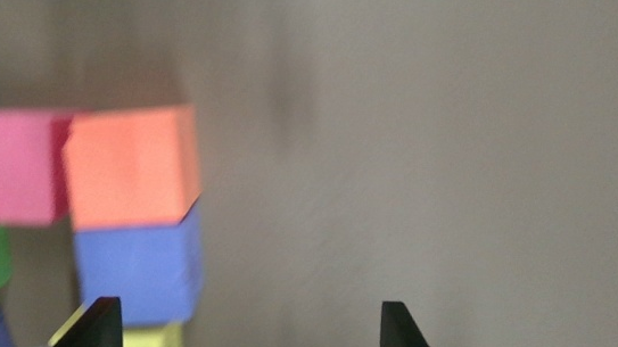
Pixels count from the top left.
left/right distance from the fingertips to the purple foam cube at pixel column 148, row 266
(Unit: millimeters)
left 63
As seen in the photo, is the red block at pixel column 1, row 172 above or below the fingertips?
above
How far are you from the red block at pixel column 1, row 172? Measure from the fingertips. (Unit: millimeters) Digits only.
164
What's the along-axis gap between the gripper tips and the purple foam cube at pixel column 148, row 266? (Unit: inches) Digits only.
3.2
